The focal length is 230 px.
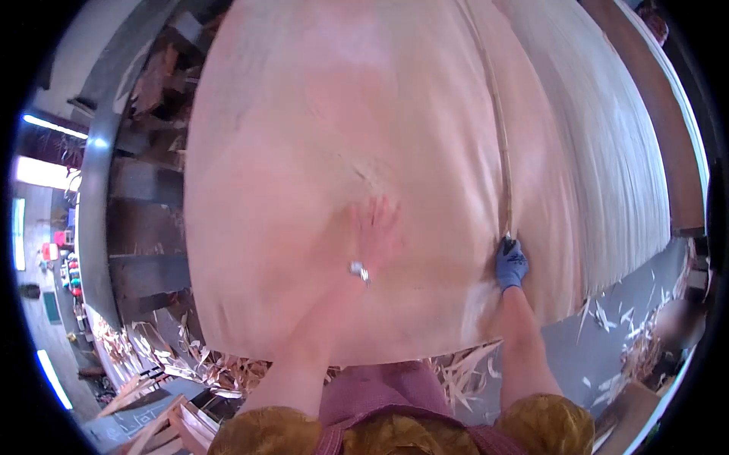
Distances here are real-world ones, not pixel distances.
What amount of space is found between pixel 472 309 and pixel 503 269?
13.7cm

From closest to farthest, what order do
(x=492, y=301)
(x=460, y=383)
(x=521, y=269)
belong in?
1. (x=521, y=269)
2. (x=492, y=301)
3. (x=460, y=383)

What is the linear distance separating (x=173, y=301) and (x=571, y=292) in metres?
2.277

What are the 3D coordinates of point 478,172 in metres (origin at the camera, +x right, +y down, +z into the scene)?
(0.285, -0.119, 0.555)

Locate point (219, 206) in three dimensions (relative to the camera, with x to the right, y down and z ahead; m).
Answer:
(-0.459, -0.037, 0.611)

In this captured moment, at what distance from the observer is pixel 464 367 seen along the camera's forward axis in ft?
3.397

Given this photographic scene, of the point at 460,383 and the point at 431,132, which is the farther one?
the point at 460,383

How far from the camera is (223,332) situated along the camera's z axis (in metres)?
0.580

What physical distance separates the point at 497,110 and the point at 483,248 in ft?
1.314

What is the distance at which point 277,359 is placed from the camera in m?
0.520

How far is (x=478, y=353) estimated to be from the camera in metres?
1.025

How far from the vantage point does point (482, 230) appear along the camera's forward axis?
55.5 centimetres

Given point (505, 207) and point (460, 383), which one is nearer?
point (505, 207)

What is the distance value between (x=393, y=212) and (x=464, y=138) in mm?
277

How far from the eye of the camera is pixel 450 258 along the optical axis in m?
0.538

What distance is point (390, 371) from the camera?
1.954ft

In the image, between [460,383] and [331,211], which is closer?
[331,211]

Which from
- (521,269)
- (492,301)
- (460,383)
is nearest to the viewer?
(521,269)

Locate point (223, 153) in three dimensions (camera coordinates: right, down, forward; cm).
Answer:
(-46.2, -20.5, 61.5)

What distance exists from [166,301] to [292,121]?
1.744m

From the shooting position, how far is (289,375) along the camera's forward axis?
504 mm

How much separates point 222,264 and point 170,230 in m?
1.267

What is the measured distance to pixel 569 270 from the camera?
1.688 ft
